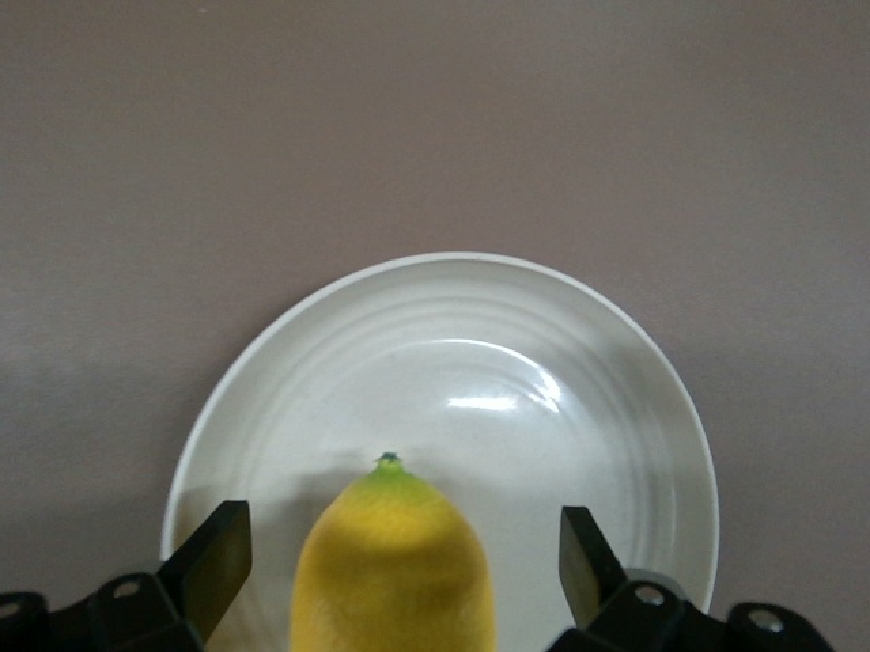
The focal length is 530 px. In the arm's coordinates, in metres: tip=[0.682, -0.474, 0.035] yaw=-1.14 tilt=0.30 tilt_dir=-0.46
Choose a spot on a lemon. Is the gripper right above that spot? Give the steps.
Lemon: at (390, 571)
Spot straight below the gripper: (406, 530)
Error right in the image ≈ -0.008 m
Error up in the image ≈ -0.005 m
Image right, in the arm's axes = (cos(yaw), sin(yaw)) = (cos(-1.14), sin(-1.14)) = (0.418, -0.909)
Image up, in the arm's axes = (-sin(yaw), cos(yaw)) = (0.909, 0.418)
Move = error right × image right + error up × image up = -0.008 × (0.418, -0.909) + (-0.005) × (0.909, 0.418) = (-0.008, 0.005) m
Target = tip + move = (0.682, -0.474) + (-0.008, 0.005) = (0.674, -0.469) m
Distance to move = √((-0.008)² + 0.005²) = 0.009 m
Lined up (within 0.02 m)? 0.009 < 0.02, so yes
